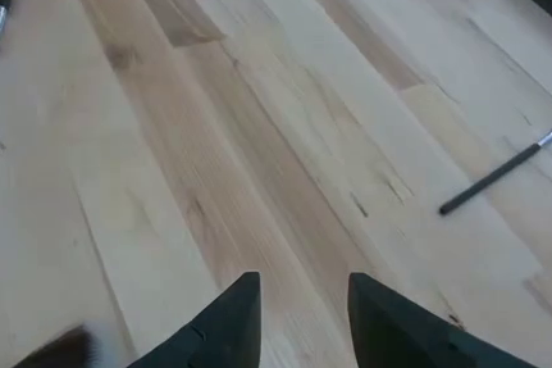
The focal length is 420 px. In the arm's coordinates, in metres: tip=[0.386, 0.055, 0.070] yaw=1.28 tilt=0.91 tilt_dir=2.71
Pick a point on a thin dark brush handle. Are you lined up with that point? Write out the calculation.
Thin dark brush handle: pixel (527, 154)
Where the gripper would land, going straight down: (254, 356)
Offset right in the image ~ 0.185 m
Offset up in the image ~ 0.139 m
Image right, in the arm's axes = (cos(yaw), sin(yaw)) = (cos(1.28), sin(1.28)) = (0.287, 0.958)
Image up, in the arm's axes = (-sin(yaw), cos(yaw)) = (-0.958, 0.287)
Move = offset right * image right + offset up * image up = 0.185 * (0.287, 0.958) + 0.139 * (-0.958, 0.287) = (-0.080, 0.217) m
New position = tip + move = (0.386, 0.055) + (-0.080, 0.217) = (0.306, 0.272) m
Distance to move = sqrt((-0.080)**2 + 0.217**2) = 0.231 m
Lined up (within 0.02 m)? 0.231 >= 0.02, so no
